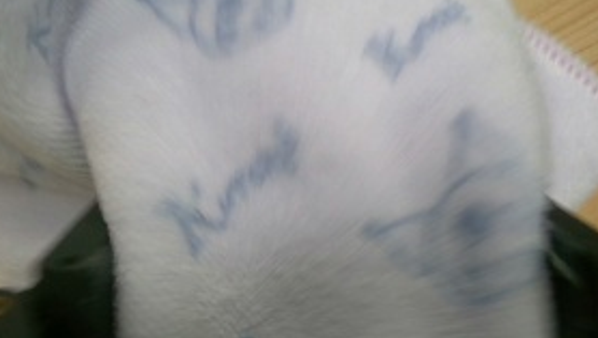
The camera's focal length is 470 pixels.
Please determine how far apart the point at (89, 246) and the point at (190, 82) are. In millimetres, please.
31
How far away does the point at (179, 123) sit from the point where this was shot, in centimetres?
7.5
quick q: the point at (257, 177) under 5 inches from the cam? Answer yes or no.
yes
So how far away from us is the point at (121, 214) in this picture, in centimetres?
7.1
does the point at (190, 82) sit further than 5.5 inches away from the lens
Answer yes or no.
no
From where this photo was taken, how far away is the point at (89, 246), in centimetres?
7.1
